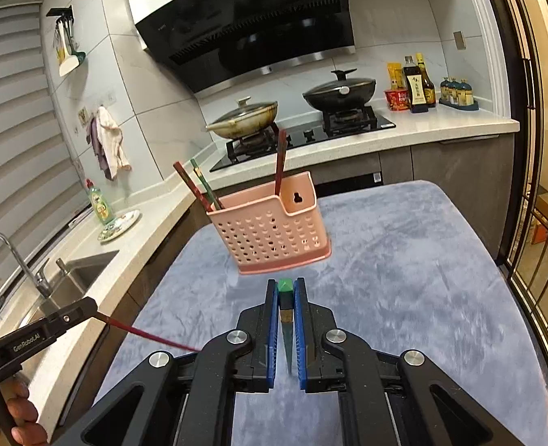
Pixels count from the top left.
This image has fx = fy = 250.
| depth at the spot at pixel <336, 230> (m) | 0.51 |
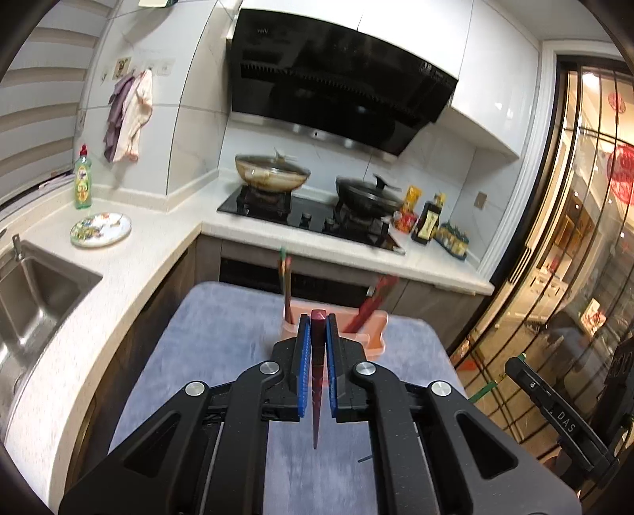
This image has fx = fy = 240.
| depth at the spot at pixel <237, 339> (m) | 0.46 |
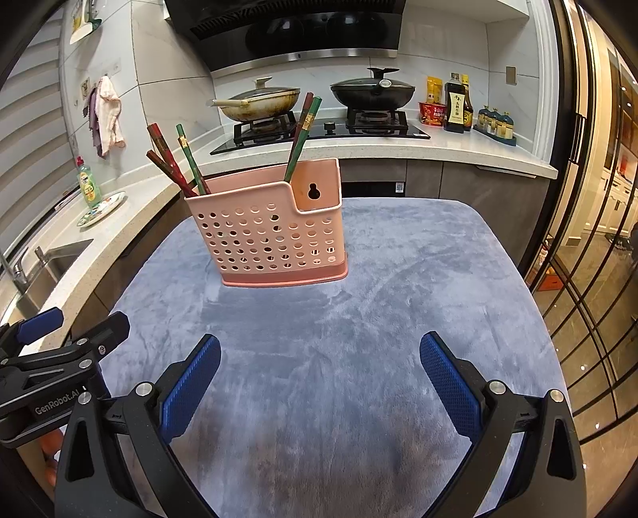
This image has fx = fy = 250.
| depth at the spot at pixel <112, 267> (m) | 0.39 |
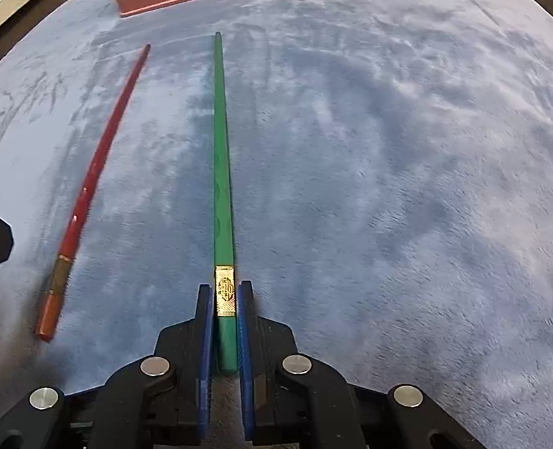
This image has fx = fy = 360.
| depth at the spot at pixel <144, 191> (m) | 0.17 |
